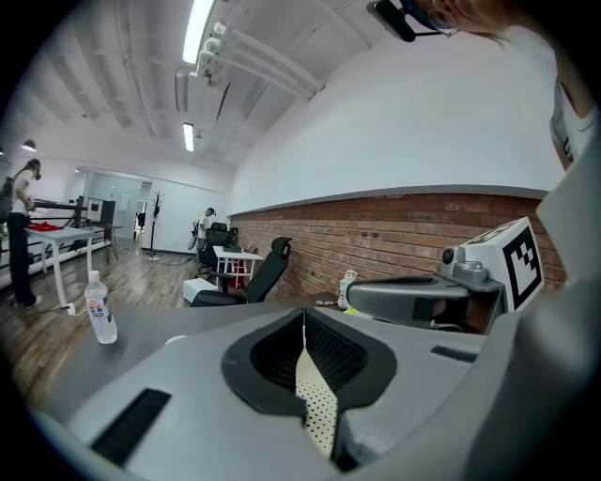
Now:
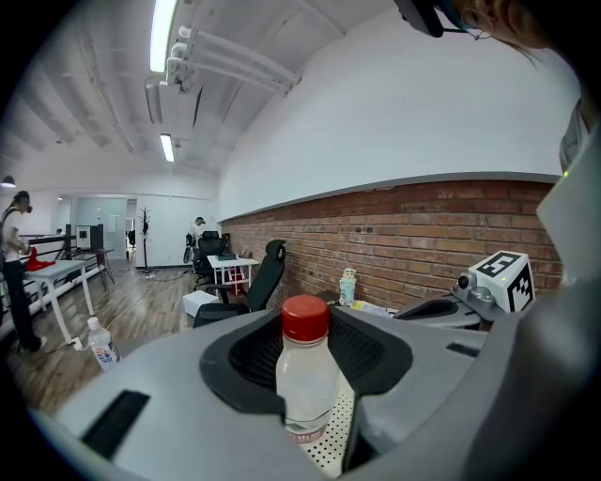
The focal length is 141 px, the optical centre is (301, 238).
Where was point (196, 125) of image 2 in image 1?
[219, 119]
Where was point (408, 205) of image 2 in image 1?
[416, 214]
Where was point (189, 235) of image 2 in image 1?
[198, 224]
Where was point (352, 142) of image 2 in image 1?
[367, 149]
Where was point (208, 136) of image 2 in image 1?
[230, 132]
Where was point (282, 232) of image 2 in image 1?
[289, 231]
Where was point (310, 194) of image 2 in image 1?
[321, 196]
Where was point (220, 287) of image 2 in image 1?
[221, 275]
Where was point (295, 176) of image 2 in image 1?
[309, 177]
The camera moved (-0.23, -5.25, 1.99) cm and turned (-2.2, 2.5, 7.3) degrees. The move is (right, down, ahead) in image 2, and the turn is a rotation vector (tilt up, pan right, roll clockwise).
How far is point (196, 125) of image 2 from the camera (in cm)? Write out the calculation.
Match in image 1: (219, 119)
Lens distortion: too large to triangulate
Depth ≈ 198.3 cm
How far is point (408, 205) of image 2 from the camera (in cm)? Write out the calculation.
Match in image 1: (416, 214)
Lens distortion: too large to triangulate
Depth ≈ 61.3 cm
